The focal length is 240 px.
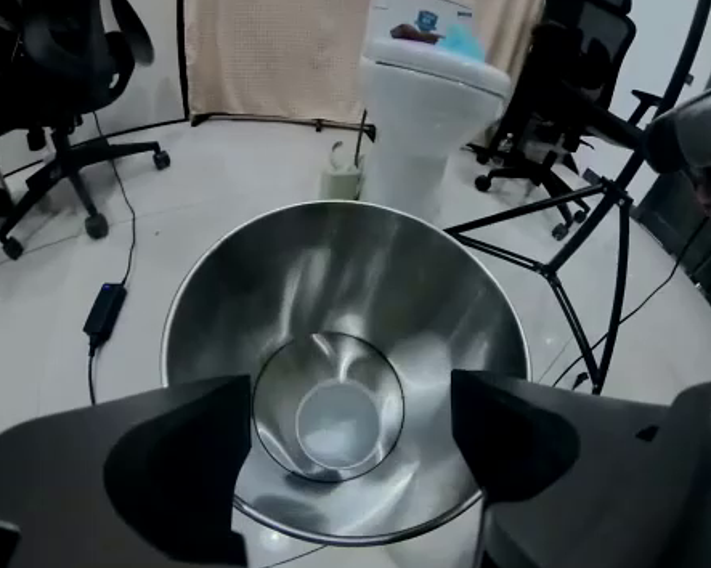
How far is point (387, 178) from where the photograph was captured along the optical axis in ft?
1.957

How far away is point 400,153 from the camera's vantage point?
532 mm

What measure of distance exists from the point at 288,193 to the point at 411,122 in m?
0.433

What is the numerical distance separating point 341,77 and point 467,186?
833 millimetres

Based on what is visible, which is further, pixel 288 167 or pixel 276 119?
pixel 276 119

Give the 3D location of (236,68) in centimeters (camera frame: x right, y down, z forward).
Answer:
(-60.1, -105.3, 85.3)

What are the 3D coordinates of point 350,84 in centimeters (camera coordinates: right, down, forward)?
(-2.6, -100.7, 98.4)

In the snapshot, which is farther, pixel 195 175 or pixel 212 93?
pixel 212 93

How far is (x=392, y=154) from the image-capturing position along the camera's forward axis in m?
0.547

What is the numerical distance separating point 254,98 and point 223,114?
20.0cm

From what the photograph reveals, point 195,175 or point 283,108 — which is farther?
point 283,108

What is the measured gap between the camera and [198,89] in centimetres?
89.3

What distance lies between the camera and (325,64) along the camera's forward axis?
897mm

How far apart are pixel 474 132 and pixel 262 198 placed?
23.48 inches

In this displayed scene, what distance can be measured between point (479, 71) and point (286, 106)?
1.100 meters

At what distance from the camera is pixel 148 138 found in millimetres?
836

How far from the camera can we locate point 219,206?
0.623 m

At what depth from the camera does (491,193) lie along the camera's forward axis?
98.3 cm

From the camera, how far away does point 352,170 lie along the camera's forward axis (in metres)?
0.656

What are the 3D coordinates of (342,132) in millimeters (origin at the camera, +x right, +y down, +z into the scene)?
(-67, -767, 1083)

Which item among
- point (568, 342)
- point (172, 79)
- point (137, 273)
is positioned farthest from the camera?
point (172, 79)

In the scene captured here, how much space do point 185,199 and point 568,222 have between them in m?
1.547

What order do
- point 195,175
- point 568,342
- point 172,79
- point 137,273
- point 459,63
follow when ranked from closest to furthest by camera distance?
point 459,63, point 137,273, point 568,342, point 195,175, point 172,79
